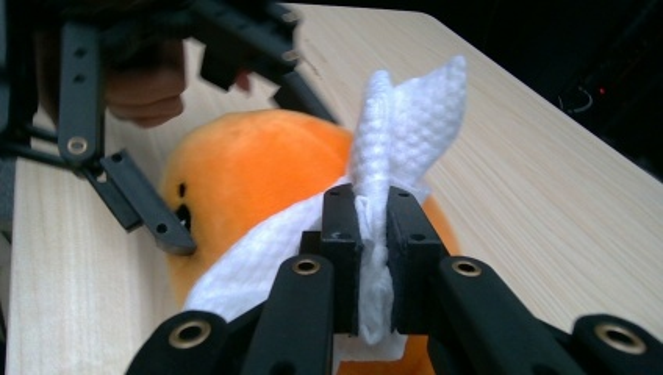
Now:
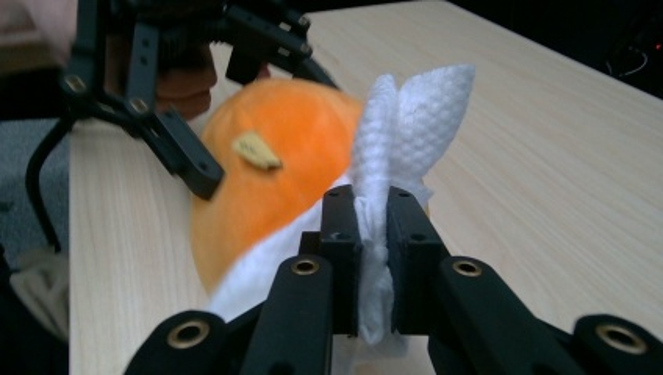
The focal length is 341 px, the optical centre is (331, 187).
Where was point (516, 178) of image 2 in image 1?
[485, 204]
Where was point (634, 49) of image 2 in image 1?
[583, 90]
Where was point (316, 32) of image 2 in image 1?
[305, 24]
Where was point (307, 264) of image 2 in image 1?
on the gripper
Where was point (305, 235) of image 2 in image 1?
on the gripper
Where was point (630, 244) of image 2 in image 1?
[577, 278]
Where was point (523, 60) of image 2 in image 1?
[498, 87]
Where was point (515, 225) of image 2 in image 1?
[481, 250]
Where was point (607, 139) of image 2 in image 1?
[564, 176]
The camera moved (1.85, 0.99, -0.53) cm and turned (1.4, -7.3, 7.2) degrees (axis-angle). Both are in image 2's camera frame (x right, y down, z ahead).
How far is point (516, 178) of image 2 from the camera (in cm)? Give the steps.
Match in image 1: (485, 204)
Lens distortion: small
With the camera's turn undone = (485, 204) rotated by (-1.4, 7.3, -7.2) degrees = (542, 190)
Shift in x = 542 - 516 = 26 px
Pixels from centre = 542 - 331 = 211 px
Depth = (focal length · move right - pixels from centre · move ahead) / shift = (341 · 1.85 - 211 · (-0.53)) / 26 = (630.85 - (-111.83)) / 26 = 742.68 / 26 = 28.6 cm
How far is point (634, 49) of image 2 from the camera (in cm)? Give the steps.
Match in image 1: (583, 90)
Lens distortion: small
With the camera's turn undone = (583, 90) rotated by (-1.4, 7.3, -7.2) degrees = (639, 52)
Shift in x = 639 - 634 = 5 px, too small to triangulate
Depth ≈ 132.5 cm
